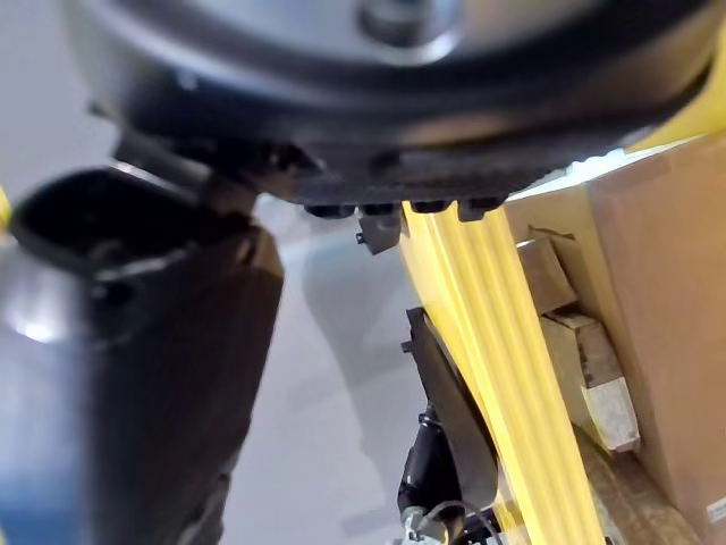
The spot at (x=550, y=30) is at a depth of 4.2 centimetres.
The spot at (x=264, y=239) is at a depth of 6.1 centimetres.
The spot at (x=636, y=449) is at a depth of 45.8 centimetres.
The spot at (x=453, y=369) is at a depth of 31.3 centimetres.
The spot at (x=363, y=211) is at a depth of 10.0 centimetres.
